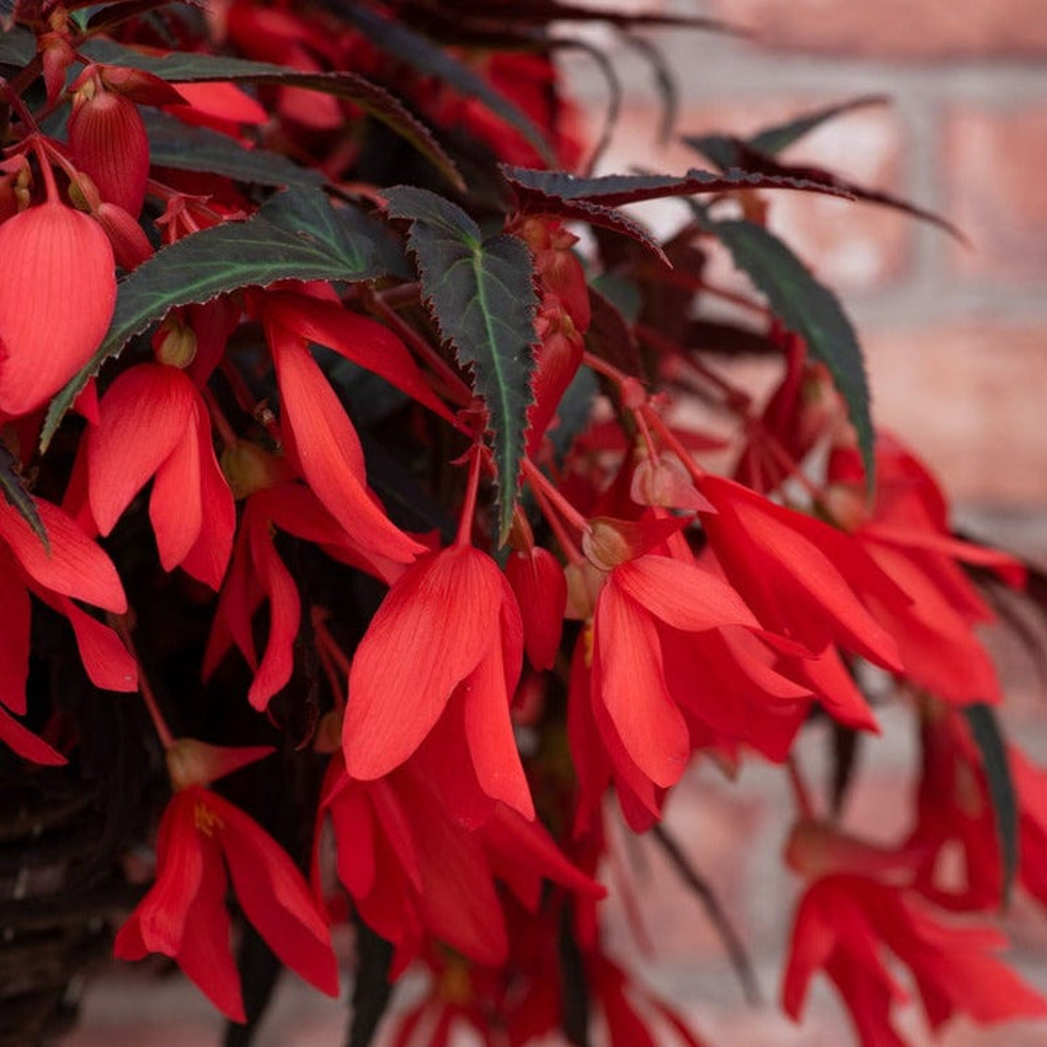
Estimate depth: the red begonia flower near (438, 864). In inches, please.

18.0

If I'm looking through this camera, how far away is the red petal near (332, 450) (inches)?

15.9

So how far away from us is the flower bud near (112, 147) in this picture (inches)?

15.9

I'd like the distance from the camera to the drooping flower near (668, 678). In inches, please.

16.5

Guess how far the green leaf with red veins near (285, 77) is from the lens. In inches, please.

17.2

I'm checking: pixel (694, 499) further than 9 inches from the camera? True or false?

True.

